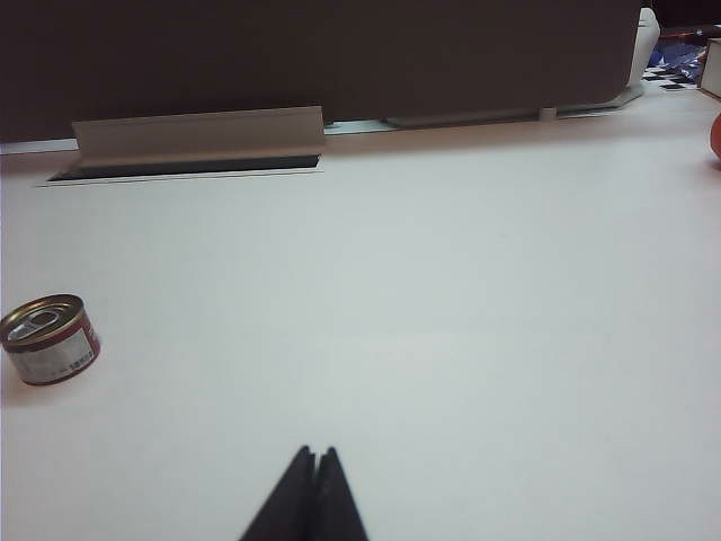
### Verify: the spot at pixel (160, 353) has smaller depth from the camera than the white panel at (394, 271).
yes

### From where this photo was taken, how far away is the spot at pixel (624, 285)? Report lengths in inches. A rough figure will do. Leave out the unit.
15

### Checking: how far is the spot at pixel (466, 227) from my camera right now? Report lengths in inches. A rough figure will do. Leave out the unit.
19

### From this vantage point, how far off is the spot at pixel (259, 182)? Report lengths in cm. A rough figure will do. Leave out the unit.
63

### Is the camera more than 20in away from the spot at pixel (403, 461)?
no

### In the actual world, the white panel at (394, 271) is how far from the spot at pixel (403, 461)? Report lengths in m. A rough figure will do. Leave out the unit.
0.19

